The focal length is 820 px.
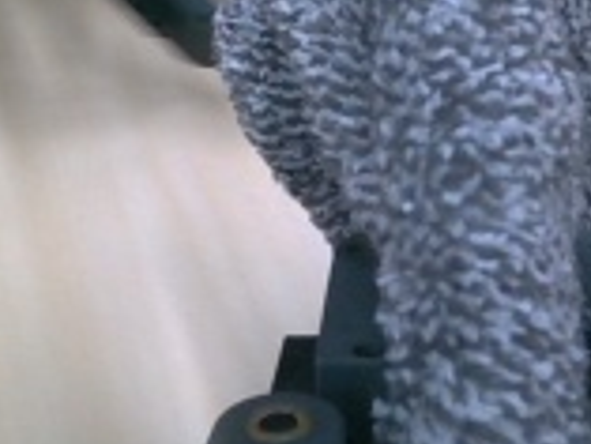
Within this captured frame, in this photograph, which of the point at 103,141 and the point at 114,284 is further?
the point at 103,141

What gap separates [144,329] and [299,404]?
0.454 feet

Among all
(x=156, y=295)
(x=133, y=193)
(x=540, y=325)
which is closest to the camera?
(x=540, y=325)

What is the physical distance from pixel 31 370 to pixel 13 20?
133 mm

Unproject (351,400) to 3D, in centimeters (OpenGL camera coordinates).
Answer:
(0.6, -1.7, -7.7)

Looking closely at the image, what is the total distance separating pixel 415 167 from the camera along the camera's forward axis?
0.08 meters

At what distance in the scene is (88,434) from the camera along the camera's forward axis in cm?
19.4

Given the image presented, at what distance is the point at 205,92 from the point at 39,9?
3.02 inches

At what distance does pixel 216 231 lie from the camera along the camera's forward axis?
219 mm

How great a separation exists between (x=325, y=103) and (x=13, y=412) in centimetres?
13.3

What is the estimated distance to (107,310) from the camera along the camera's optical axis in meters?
0.21

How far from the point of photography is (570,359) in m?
0.07

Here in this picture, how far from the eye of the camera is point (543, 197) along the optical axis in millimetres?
79

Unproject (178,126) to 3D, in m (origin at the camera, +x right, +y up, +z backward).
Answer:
(-0.033, 0.028, -0.244)

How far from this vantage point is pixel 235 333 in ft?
0.66

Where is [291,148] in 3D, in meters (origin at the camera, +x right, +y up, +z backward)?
(0.000, 0.011, -0.121)

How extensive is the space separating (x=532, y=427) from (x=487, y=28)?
0.04 metres

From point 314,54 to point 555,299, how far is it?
49 mm

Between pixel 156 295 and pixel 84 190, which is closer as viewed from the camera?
pixel 156 295

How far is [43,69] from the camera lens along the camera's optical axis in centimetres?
26.9

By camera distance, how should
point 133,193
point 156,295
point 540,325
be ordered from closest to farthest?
1. point 540,325
2. point 156,295
3. point 133,193

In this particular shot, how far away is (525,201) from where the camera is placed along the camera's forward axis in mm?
78
